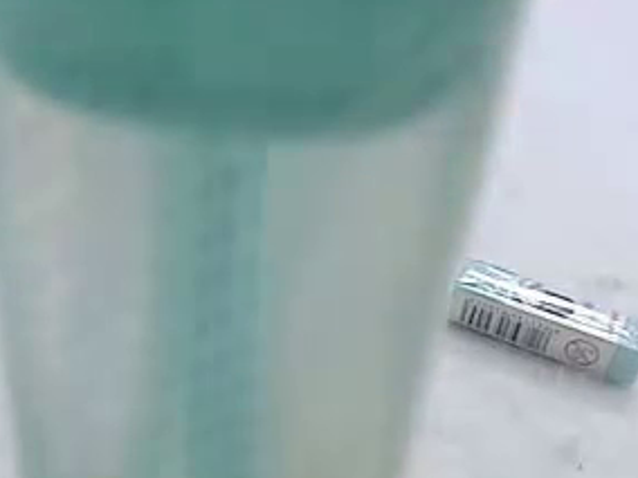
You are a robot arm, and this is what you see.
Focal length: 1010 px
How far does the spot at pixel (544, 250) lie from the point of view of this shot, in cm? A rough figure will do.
36 centimetres.
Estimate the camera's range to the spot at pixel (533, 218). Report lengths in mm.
379 millimetres.
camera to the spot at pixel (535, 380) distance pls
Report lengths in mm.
315 millimetres.
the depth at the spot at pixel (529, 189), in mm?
393 millimetres.
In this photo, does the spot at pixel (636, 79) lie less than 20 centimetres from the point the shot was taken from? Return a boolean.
False
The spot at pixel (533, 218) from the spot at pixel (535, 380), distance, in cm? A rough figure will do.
8 centimetres.
